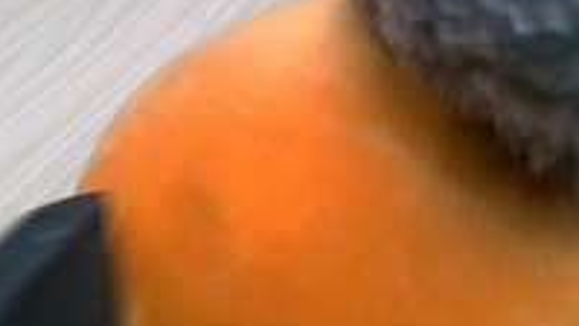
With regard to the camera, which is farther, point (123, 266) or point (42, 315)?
point (123, 266)

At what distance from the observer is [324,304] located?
0.081 metres

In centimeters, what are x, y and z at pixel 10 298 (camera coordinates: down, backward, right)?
(1.4, -6.3, -2.8)

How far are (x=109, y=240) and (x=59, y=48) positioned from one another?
24.7 centimetres

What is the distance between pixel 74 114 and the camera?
27.3cm

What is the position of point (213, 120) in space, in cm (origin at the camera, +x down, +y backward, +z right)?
(-0.6, -8.9, -1.0)

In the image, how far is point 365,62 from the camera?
0.090 metres

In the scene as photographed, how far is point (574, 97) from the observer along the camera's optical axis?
71 mm

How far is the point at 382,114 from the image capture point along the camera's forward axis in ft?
0.288

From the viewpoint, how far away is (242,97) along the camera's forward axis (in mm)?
89

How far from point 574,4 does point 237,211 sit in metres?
0.047

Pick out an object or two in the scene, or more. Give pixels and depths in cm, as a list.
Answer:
- plush ball (350,315): 8.4 cm

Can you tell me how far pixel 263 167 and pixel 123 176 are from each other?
0.076 ft

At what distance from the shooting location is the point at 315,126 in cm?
9.0

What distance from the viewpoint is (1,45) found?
1.046 ft

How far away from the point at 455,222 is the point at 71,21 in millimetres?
288
